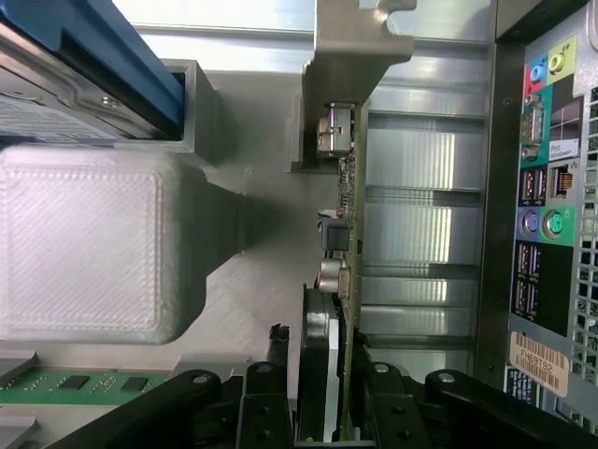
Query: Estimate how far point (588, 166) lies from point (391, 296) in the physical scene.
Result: Close to 10.5 cm.
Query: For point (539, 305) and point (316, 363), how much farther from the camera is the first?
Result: About 4.6 cm.
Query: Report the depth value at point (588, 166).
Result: Approximately 14.0 cm.
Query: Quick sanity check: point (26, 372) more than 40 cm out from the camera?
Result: nope
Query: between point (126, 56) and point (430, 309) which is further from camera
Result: Point (430, 309) sits farther back.
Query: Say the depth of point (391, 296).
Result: Approximately 19.9 cm.
